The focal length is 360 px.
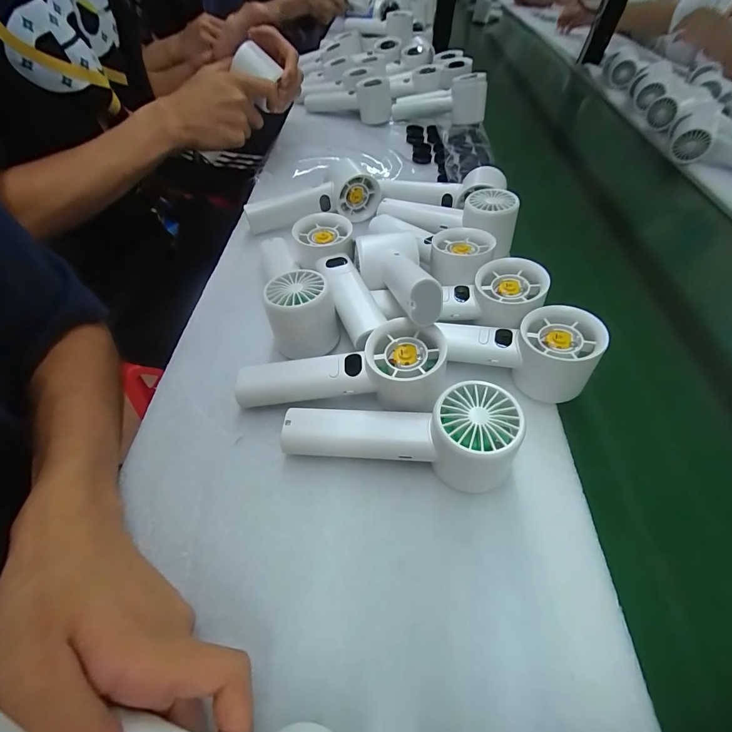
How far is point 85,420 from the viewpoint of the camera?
0.771 ft

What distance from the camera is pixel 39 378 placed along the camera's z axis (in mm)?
256

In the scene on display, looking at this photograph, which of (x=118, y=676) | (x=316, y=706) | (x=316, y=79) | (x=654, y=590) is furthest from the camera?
(x=316, y=79)

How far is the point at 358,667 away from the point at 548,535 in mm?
135

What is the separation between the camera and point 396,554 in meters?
0.22

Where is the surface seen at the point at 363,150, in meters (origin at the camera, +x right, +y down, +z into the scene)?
(-0.005, -0.348, 0.581)

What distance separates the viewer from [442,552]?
22.1 cm

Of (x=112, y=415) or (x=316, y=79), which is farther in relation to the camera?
(x=316, y=79)

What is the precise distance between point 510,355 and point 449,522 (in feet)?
0.43

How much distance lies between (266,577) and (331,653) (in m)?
0.05

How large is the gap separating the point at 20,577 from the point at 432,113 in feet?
2.53

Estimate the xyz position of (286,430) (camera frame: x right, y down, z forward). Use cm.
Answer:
(-5.5, 4.5, 25.1)

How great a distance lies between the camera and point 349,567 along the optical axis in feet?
0.72

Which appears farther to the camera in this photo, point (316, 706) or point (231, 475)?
point (231, 475)

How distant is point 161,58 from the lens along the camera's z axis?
0.76 m

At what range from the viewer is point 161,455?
0.853 ft

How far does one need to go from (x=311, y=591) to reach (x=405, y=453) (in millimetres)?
98

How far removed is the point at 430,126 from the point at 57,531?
731 millimetres

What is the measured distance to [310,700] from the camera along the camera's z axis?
0.18m

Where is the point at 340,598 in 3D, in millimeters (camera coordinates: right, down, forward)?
(-15, 135, 209)

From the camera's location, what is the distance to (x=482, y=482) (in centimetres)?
24.6

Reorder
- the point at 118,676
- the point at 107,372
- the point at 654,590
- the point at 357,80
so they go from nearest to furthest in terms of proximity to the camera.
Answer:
the point at 118,676
the point at 654,590
the point at 107,372
the point at 357,80

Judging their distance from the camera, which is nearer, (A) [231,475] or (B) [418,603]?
(B) [418,603]
